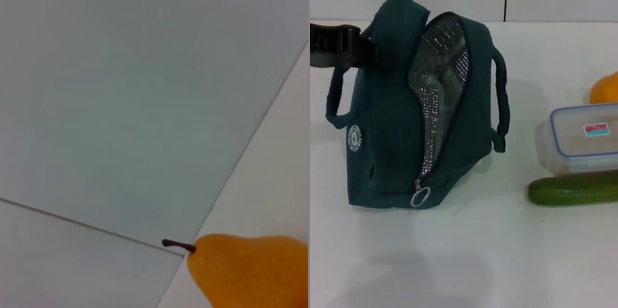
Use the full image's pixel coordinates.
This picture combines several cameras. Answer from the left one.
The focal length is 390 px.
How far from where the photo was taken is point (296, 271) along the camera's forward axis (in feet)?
0.72

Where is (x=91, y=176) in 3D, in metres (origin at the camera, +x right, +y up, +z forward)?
(-0.072, -0.026, 0.443)

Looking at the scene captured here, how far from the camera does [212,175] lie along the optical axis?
440mm

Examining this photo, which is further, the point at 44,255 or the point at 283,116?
the point at 44,255

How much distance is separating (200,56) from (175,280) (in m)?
0.28

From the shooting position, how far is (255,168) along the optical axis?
0.38 meters

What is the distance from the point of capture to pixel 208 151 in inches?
16.81

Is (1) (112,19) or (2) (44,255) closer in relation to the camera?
(1) (112,19)

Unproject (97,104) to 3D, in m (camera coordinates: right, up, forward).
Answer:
(-0.059, 0.051, 0.404)

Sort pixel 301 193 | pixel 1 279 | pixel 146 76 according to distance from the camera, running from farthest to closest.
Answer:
pixel 1 279, pixel 146 76, pixel 301 193

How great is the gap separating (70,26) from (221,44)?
0.476ft

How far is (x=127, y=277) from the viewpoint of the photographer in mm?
508

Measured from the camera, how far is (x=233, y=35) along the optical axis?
14.60 inches

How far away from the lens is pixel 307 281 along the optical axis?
0.710 feet

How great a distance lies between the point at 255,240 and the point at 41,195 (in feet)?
0.96

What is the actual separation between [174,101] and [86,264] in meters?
0.24

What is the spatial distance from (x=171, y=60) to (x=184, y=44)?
0.063 feet

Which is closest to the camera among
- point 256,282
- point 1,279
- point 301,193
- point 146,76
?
point 256,282

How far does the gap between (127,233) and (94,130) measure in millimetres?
141

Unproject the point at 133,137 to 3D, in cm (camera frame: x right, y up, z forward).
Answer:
(-2.3, 1.8, 42.0)

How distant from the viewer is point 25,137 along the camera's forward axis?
422mm

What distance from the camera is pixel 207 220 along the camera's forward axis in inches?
18.13

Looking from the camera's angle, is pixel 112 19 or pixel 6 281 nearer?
pixel 112 19
